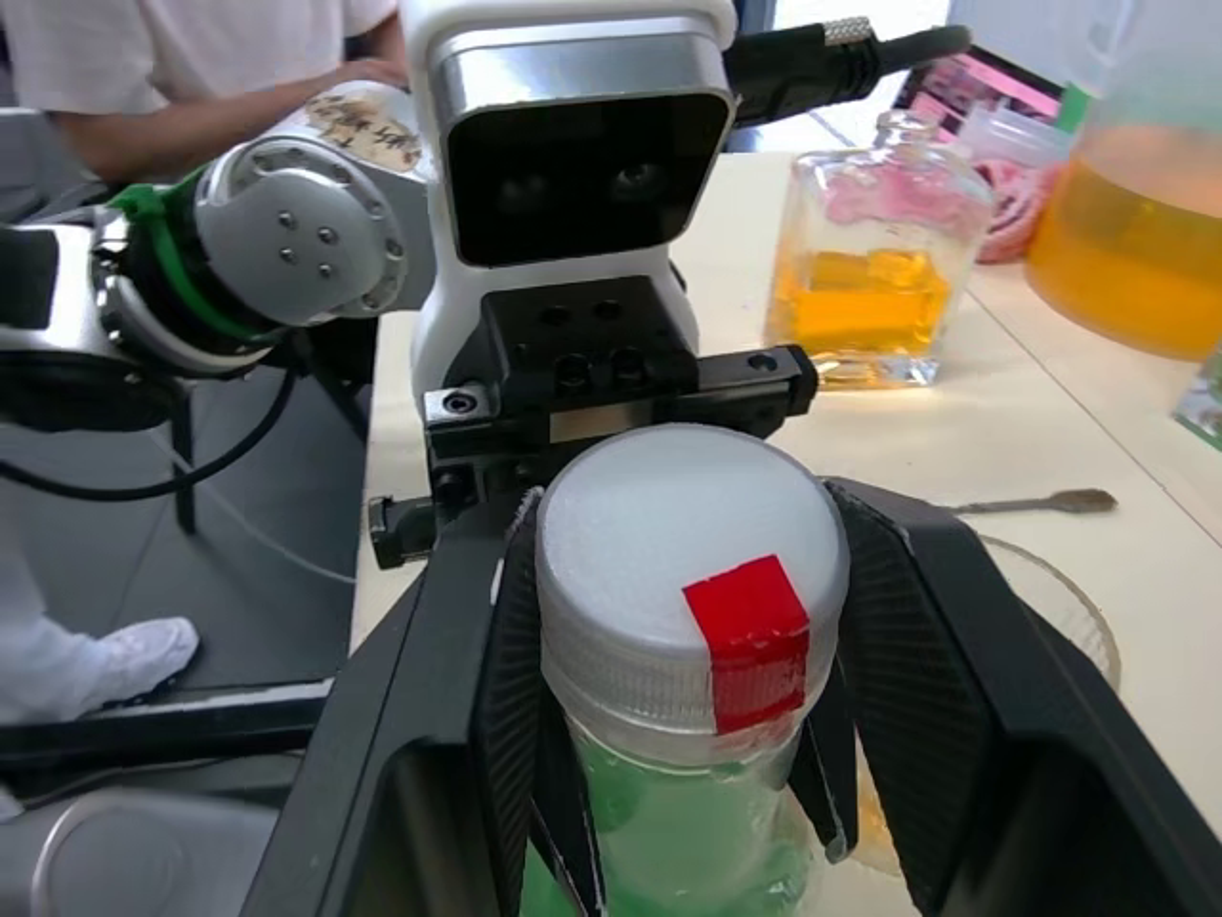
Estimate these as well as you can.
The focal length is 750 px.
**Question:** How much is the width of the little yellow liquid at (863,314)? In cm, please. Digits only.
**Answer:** 8.9

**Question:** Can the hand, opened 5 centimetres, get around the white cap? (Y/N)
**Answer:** Y

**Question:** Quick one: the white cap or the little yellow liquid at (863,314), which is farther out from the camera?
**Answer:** little yellow liquid

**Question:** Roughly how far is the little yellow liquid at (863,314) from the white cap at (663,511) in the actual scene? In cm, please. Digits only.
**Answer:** 34.3

